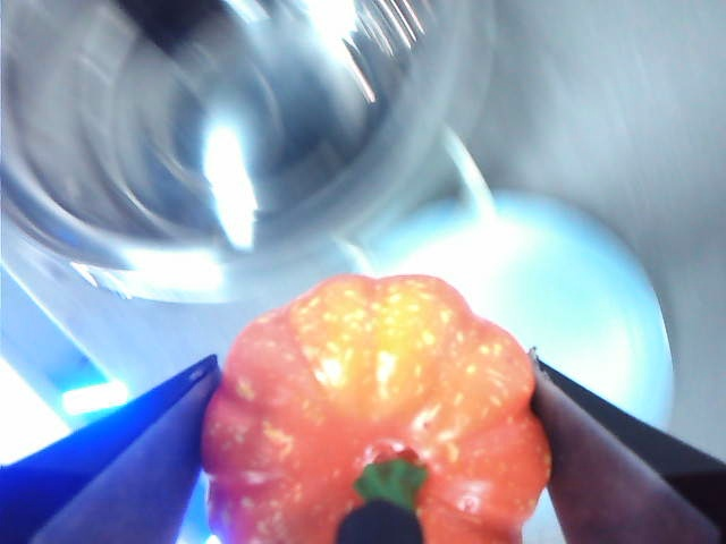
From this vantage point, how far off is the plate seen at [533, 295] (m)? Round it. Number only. 0.33
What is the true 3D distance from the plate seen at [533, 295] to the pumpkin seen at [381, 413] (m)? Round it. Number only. 0.26
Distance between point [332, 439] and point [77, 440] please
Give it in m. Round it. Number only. 0.04
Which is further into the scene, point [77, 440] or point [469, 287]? point [469, 287]
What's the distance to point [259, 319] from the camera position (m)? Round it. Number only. 0.12
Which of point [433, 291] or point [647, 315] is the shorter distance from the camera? point [433, 291]
